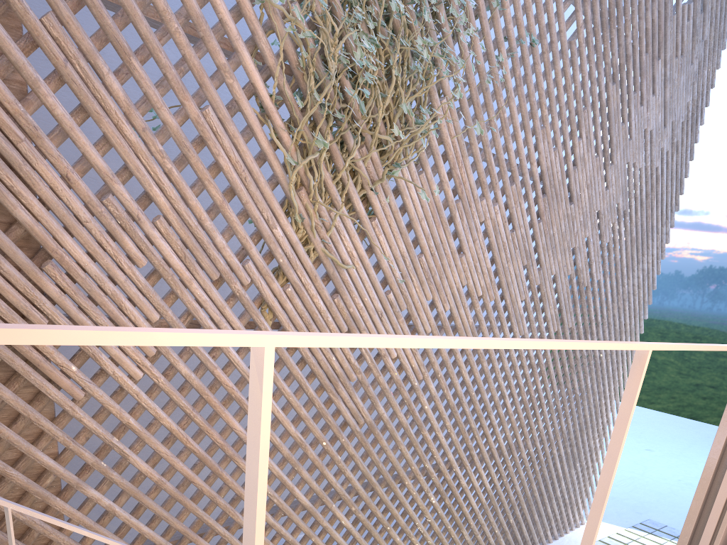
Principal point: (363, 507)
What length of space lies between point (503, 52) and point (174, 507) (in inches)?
113

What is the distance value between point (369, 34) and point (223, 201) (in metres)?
0.79

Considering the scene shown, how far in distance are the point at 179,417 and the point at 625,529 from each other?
4.04 meters

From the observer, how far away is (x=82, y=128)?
2656 mm

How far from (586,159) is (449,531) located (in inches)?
86.1

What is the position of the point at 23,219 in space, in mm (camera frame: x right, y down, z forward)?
(-809, -686, 1392)

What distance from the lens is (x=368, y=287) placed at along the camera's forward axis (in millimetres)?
2307

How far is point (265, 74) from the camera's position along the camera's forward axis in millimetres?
1766

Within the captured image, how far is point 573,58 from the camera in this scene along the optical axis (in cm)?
280

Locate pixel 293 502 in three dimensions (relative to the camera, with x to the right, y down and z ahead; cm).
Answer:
(-32, -2, 264)

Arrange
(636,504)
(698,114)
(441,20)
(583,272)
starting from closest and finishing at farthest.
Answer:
(441,20) < (583,272) < (698,114) < (636,504)

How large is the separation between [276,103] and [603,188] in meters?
2.44

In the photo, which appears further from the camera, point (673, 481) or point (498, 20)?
point (673, 481)

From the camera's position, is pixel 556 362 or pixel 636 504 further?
pixel 636 504

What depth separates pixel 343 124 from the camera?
1.92 m

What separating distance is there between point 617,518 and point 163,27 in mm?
5215

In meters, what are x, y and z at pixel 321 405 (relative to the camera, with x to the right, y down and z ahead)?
(-0.17, -0.41, 2.33)

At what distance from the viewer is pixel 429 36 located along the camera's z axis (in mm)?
2058

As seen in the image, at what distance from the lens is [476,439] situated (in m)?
3.37

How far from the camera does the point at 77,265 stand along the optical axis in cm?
151

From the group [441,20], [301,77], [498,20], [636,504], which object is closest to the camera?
[301,77]

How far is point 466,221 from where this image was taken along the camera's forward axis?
103 inches

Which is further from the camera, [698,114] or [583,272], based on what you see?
[698,114]
